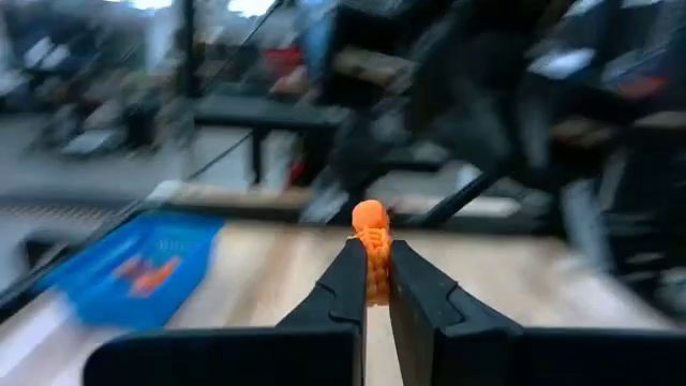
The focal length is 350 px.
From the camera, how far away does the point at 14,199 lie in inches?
100.54

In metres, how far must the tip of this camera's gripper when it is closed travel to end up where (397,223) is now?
0.490

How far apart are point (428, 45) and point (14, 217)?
313.8 cm

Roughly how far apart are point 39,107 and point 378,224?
15.635 ft

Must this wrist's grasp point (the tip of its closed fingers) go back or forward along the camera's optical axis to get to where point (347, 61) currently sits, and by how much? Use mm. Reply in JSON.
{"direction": "forward", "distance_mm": 94}

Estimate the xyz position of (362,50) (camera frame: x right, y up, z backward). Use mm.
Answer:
(10, 86, -205)

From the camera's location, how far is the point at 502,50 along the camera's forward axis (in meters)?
0.197

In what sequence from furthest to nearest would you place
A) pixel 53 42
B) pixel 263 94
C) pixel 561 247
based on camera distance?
1. pixel 53 42
2. pixel 263 94
3. pixel 561 247

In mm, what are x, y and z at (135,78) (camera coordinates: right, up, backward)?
(-2238, 1248, -3659)

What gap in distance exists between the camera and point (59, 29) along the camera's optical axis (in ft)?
10.972

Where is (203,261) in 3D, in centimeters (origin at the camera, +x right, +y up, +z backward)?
(-17.2, -7.8, -41.6)

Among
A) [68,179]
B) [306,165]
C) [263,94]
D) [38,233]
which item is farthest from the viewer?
[68,179]

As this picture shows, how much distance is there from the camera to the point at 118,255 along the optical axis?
410 mm

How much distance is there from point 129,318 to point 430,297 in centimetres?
36.5

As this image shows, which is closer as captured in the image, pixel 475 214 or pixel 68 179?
pixel 475 214

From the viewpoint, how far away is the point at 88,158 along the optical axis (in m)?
3.595

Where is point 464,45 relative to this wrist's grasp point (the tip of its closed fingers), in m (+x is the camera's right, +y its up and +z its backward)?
(0.051, 0.097, -0.069)

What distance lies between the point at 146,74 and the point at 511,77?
430.5 centimetres

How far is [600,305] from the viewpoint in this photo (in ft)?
1.426

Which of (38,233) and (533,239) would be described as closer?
(38,233)

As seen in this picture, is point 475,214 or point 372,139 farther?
point 475,214

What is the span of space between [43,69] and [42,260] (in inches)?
165.98

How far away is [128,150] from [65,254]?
13.439 feet

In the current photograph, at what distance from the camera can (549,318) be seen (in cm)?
40.3

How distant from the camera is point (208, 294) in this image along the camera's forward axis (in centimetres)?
40.6

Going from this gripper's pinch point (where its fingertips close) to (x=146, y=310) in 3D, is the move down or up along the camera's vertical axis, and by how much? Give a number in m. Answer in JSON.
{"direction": "down", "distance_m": 0.090}

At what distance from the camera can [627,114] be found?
20.5 cm
